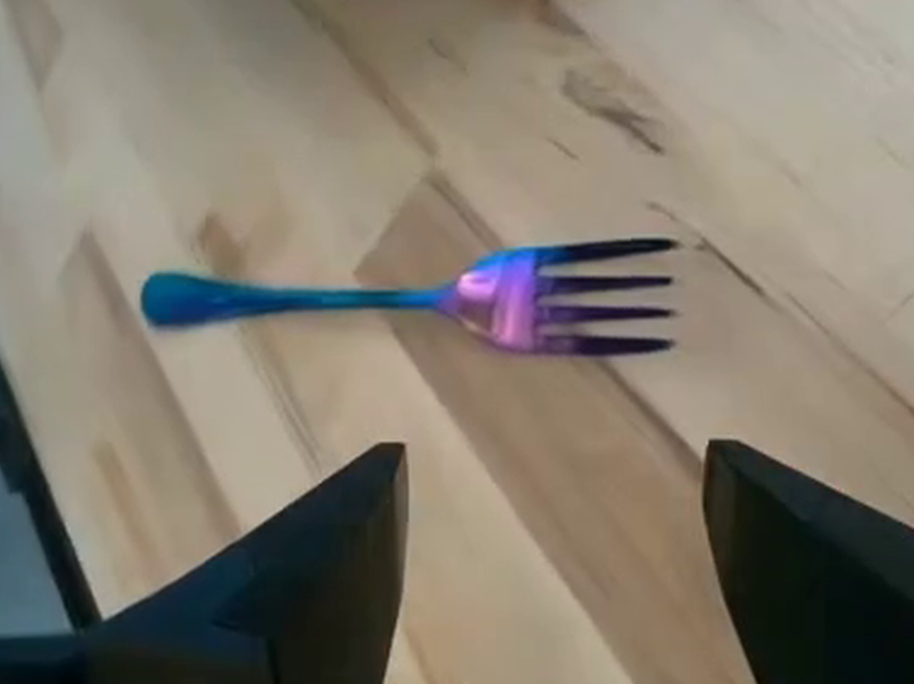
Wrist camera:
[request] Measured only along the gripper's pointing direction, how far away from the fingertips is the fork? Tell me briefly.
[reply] Approximately 8.8 centimeters.
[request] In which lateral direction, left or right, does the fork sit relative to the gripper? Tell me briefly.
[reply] Left!
